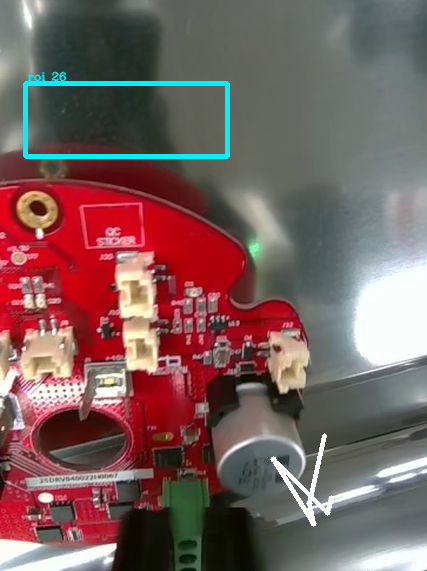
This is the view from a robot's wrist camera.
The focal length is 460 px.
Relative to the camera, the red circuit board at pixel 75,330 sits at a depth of 80 millimetres.
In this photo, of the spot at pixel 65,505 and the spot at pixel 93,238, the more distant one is the spot at pixel 65,505.
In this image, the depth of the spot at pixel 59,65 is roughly 76 millimetres.
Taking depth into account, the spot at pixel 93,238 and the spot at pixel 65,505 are 65 millimetres apart.
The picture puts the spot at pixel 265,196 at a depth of 94 millimetres.
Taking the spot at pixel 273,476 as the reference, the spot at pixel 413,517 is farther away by 40 millimetres.
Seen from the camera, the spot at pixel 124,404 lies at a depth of 90 millimetres.
